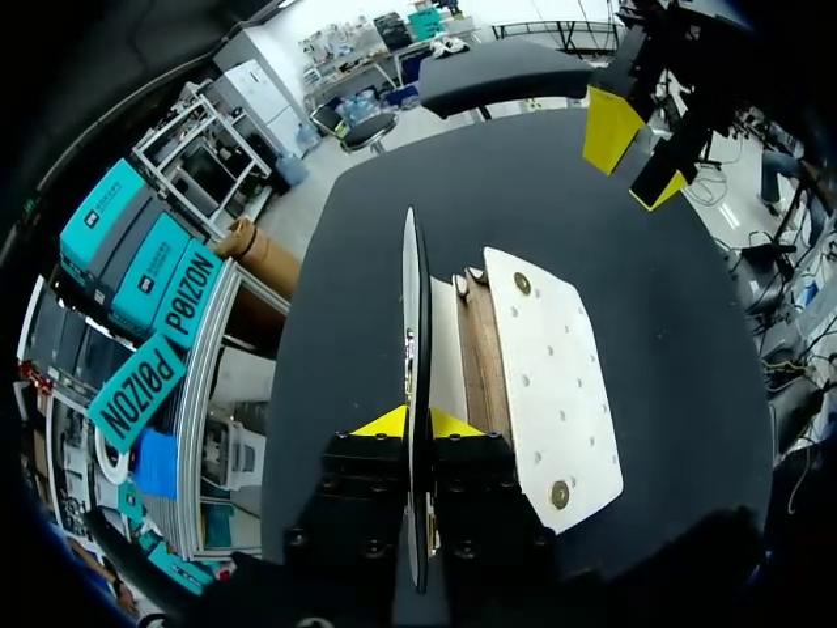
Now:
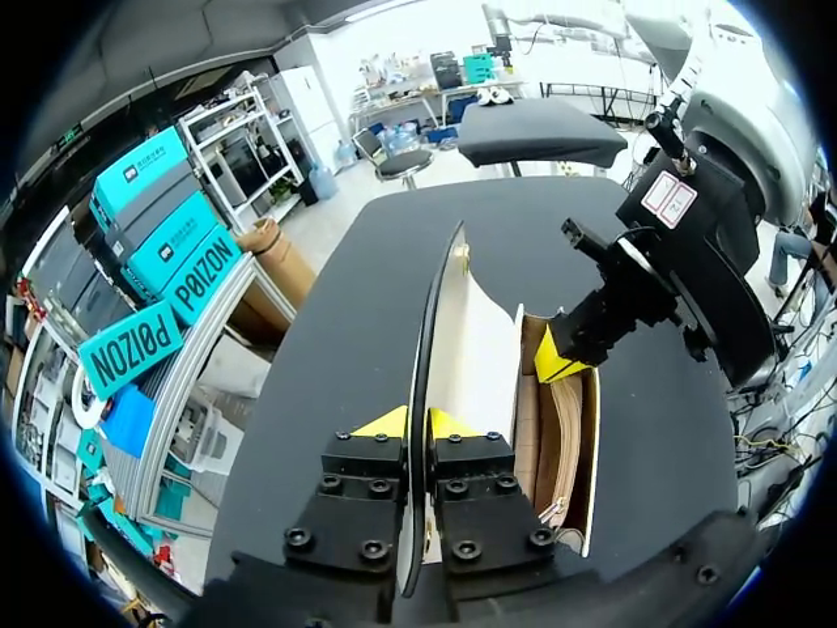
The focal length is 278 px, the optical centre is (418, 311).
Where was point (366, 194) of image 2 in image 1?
[336, 169]
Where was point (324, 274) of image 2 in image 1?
[307, 262]
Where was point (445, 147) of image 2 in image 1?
[407, 106]
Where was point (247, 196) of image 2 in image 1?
[219, 202]
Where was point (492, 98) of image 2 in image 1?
[446, 49]
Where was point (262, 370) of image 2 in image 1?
[270, 374]
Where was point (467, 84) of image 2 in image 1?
[418, 41]
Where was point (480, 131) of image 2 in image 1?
[440, 83]
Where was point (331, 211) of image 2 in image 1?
[305, 194]
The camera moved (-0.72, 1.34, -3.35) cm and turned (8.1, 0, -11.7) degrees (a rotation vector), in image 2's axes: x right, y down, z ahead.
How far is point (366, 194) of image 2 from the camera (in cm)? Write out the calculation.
Same point in image 1: (336, 169)
Lens distortion: too large to triangulate
Estimated depth ≈ 305.5 cm
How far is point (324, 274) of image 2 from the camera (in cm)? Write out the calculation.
Same point in image 1: (307, 262)
Lens distortion: small
Without the rotation = (307, 262) rotated by (-8.1, 0, 11.7) degrees = (317, 281)
Shift in x = 317 - 324 = -7 px, too small to triangulate
Estimated depth ≈ 56.1 cm
